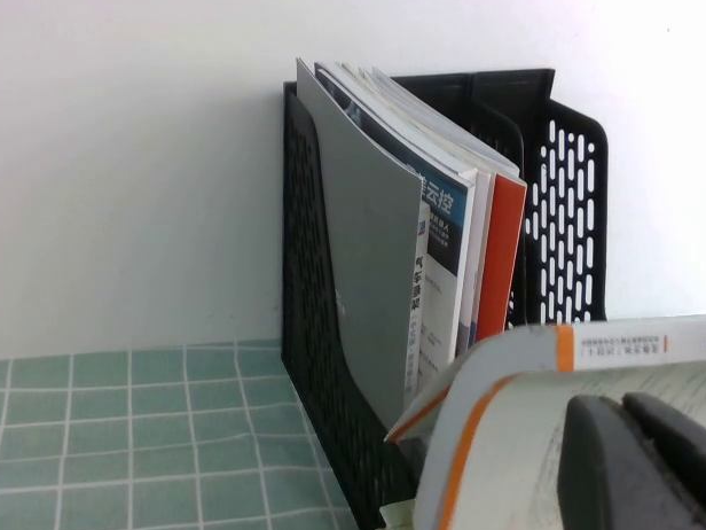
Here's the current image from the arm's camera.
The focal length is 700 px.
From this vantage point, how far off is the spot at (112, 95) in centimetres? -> About 54 centimetres
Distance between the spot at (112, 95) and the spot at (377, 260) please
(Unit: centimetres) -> About 26 centimetres
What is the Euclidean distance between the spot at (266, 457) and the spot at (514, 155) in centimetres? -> About 32 centimetres
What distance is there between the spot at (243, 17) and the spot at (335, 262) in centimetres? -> About 21 centimetres
